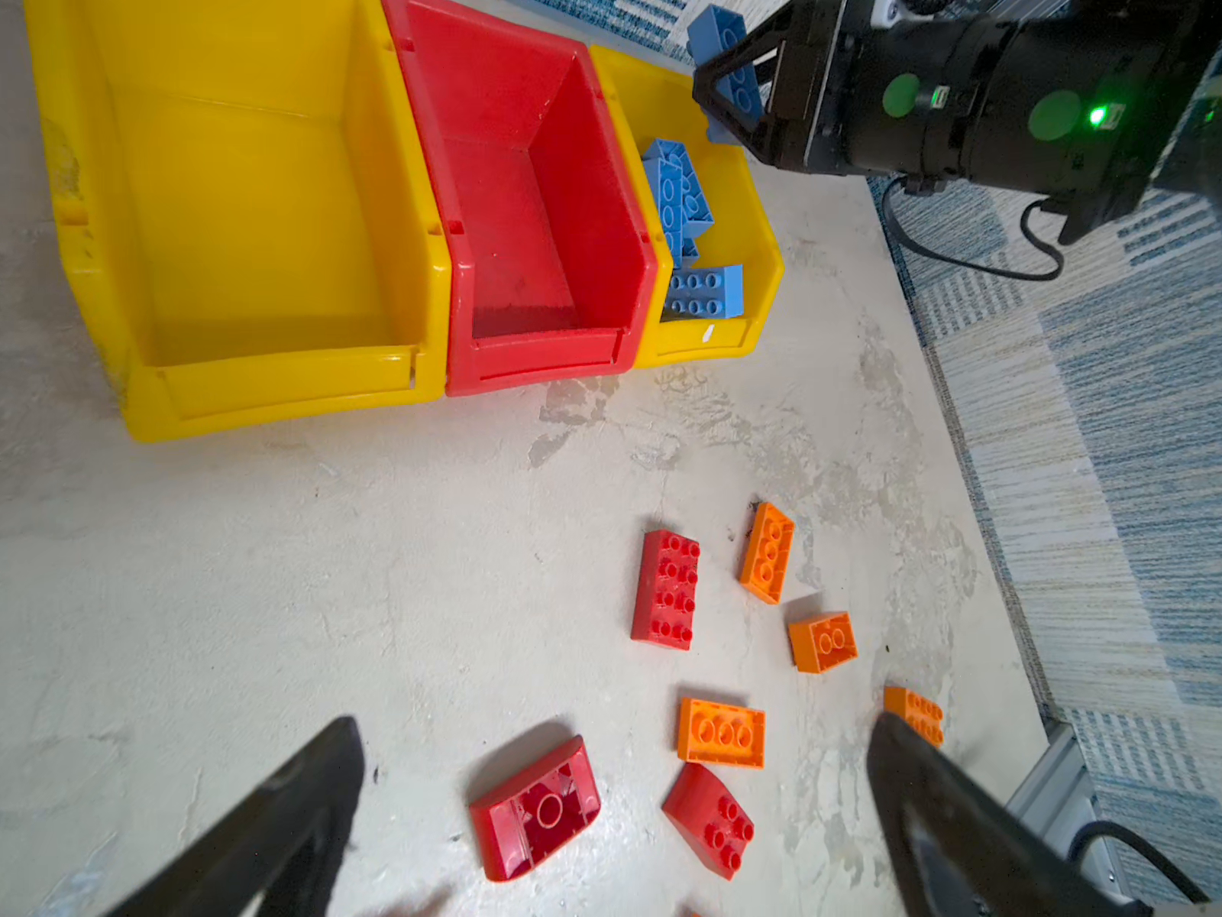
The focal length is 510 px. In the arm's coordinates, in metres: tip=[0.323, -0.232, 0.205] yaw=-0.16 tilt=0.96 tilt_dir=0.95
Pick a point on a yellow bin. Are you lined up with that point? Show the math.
Yellow bin: pixel (248, 218)
Going straight down, the gripper lands at: (408, 682)
Gap right in the image ≈ -0.104 m
Gap up in the image ≈ 0.203 m
Image right, in the arm's axes = (cos(yaw), sin(yaw)) = (cos(-0.16), sin(-0.16)) = (0.987, -0.159)
Image up, in the arm's axes = (-sin(yaw), cos(yaw)) = (0.159, 0.987)
Move = gap right · image right + gap up · image up = -0.104 · (0.987, -0.159) + 0.203 · (0.159, 0.987) = (-0.070, 0.217) m
Target = tip + move = (0.323, -0.232) + (-0.070, 0.217) = (0.253, -0.015) m
Length of the move = √((-0.070)² + 0.217²) = 0.228 m
Lined up (within 0.02 m)? 0.228 ≥ 0.02, so no
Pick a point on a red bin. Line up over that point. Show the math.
Red bin: pixel (554, 259)
Going straight down, the gripper lands at: (408, 682)
Gap right in the image ≈ 0.060 m
Gap up in the image ≈ 0.246 m
Image right, in the arm's axes = (cos(yaw), sin(yaw)) = (cos(-0.16), sin(-0.16)) = (0.987, -0.159)
Image up, in the arm's axes = (-sin(yaw), cos(yaw)) = (0.159, 0.987)
Move = gap right · image right + gap up · image up = 0.060 · (0.987, -0.159) + 0.246 · (0.159, 0.987) = (0.098, 0.233) m
Target = tip + move = (0.323, -0.232) + (0.098, 0.233) = (0.421, 0.001) m
Length of the move = √(0.098² + 0.233²) = 0.253 m
Lined up to begin with (within 0.02 m)? 0.253 ≥ 0.02, so no
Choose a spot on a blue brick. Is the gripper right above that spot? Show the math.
Blue brick: pixel (706, 291)
Going straight down, the gripper lands at: (408, 682)
Gap right in the image ≈ 0.152 m
Gap up in the image ≈ 0.227 m
Image right, in the arm's axes = (cos(yaw), sin(yaw)) = (cos(-0.16), sin(-0.16)) = (0.987, -0.159)
Image up, in the arm's axes = (-sin(yaw), cos(yaw)) = (0.159, 0.987)
Move = gap right · image right + gap up · image up = 0.152 · (0.987, -0.159) + 0.227 · (0.159, 0.987) = (0.186, 0.200) m
Target = tip + move = (0.323, -0.232) + (0.186, 0.200) = (0.509, -0.032) m
Length of the move = √(0.186² + 0.200²) = 0.273 m
Lined up (within 0.02 m)? 0.273 ≥ 0.02, so no
